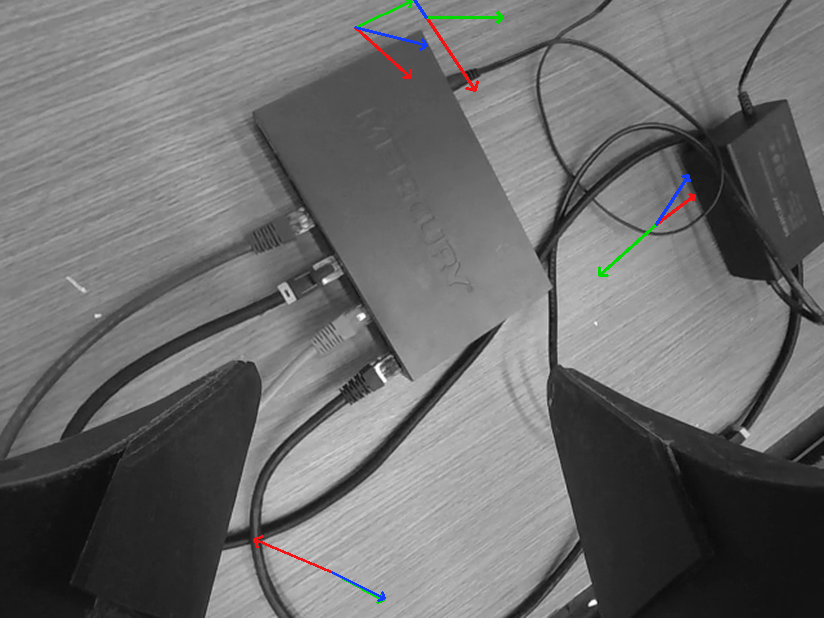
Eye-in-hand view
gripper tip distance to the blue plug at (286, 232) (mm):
138
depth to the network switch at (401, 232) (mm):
267
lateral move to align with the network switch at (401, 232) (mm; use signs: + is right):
-2
